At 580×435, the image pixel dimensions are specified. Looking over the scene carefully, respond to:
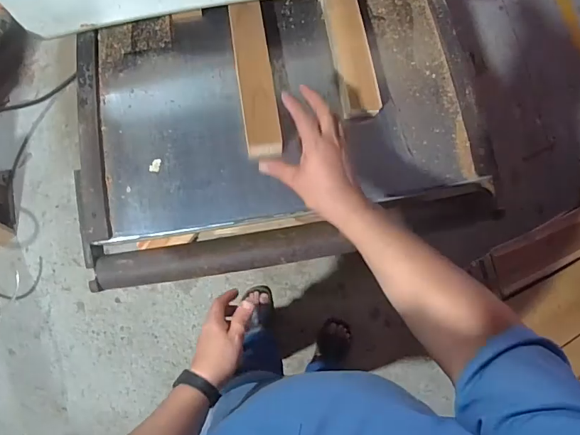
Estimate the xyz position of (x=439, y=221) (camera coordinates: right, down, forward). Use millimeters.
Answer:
(332, 12, 940)

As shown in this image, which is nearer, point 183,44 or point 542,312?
point 183,44

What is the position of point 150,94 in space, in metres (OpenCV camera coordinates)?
(-0.226, -0.198, 0.667)

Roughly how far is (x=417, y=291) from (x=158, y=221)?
15.82 inches

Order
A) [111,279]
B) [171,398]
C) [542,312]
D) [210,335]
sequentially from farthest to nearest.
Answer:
[542,312], [111,279], [210,335], [171,398]

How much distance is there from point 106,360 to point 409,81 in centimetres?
137.6

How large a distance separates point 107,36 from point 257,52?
0.28 meters

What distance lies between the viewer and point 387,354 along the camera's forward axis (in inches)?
59.66

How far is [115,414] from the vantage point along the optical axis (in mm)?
1404

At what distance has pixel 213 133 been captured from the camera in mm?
677

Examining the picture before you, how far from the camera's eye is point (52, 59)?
4.791 ft

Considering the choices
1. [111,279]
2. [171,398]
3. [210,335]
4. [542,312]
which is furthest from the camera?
[542,312]

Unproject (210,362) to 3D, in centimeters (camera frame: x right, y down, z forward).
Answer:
(-10.1, 18.7, 53.5)

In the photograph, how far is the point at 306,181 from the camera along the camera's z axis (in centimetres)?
51.4

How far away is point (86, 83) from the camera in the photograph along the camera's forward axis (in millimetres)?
650

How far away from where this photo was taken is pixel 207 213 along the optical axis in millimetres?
667

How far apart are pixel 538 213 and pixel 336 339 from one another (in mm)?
1019

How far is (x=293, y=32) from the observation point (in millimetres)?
697

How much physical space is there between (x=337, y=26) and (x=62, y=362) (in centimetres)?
148.4

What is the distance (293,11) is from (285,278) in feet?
3.14

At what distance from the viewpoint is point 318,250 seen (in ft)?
2.25

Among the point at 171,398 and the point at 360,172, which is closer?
the point at 171,398

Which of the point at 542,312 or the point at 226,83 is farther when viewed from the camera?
the point at 542,312
